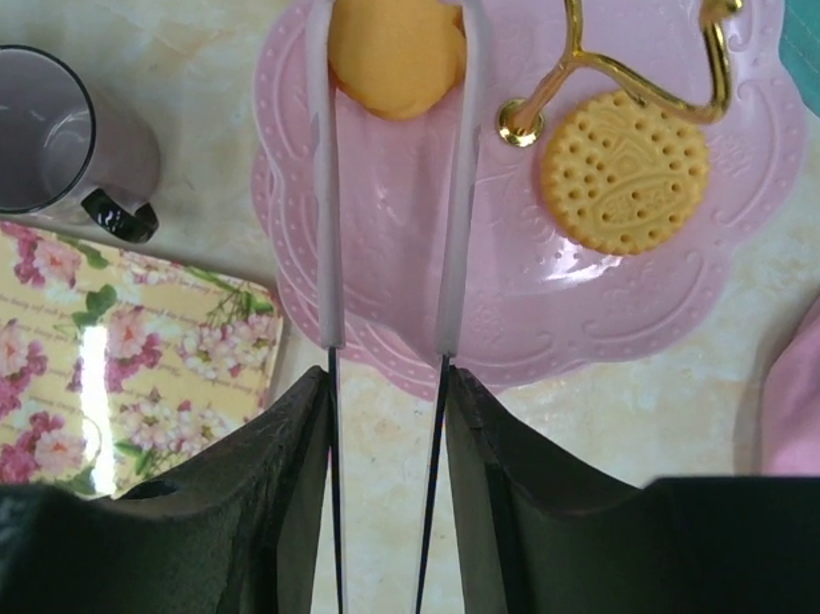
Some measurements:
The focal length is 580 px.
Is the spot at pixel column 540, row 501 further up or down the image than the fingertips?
down
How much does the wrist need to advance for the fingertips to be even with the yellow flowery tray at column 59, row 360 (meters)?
0.13 m
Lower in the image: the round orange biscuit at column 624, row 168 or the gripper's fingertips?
the gripper's fingertips
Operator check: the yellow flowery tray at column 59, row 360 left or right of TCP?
left
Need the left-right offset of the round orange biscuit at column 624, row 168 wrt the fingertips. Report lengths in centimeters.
right by 7 cm
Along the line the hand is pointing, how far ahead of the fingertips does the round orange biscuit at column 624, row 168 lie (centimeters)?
5 cm
